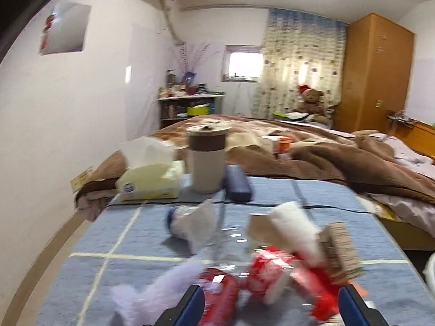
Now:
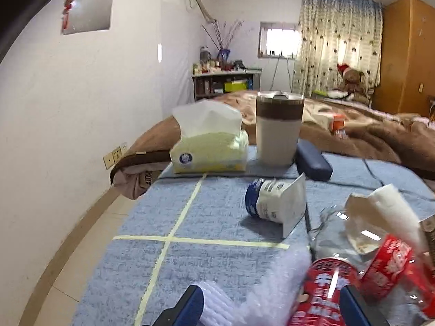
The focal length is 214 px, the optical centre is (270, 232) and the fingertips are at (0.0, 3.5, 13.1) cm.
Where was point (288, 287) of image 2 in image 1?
[173, 291]
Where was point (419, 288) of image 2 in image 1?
[312, 294]
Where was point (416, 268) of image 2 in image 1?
[308, 276]
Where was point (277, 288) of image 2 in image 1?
[161, 292]
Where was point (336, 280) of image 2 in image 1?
[212, 285]
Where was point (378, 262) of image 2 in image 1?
[254, 270]
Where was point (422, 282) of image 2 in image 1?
[314, 288]
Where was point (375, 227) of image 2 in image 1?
[273, 241]
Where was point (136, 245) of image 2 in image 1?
[85, 260]
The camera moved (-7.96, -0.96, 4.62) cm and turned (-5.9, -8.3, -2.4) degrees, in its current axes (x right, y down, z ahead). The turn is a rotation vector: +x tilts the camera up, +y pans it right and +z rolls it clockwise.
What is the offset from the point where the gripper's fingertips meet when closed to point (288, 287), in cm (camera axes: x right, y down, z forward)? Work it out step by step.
Match in image 1: (173, 291)
Lens distortion: too large to triangulate
Depth by eye ≈ 14.7 cm
Right of the camera = (x − centre x) × depth ÷ focal length = (288 − 270) × 14.7 ÷ 214 = 1.2 cm
Down from the camera = (y − centre y) × depth ÷ focal length = (287 − 232) × 14.7 ÷ 214 = 3.8 cm
From the fingertips = (right, down, depth) − fingertips = (1.2, 3.8, 14.7) − (0.0, 3.5, 13.1) = (1.2, 0.3, 1.6) cm
Would closing now pinch that exact spot? maybe
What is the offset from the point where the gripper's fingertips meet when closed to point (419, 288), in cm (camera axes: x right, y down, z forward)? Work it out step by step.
Match in image 1: (312, 294)
Lens distortion: too large to triangulate
Depth by eye ≈ 18.2 cm
Right of the camera ≈ 16.0 cm
Down from the camera ≈ 6.0 cm
From the fingertips = (right, down, depth) − fingertips = (16.0, 6.0, 18.2) − (0.0, 3.5, 13.1) = (16.0, 2.5, 5.1) cm
Would closing now pinch that exact spot? no
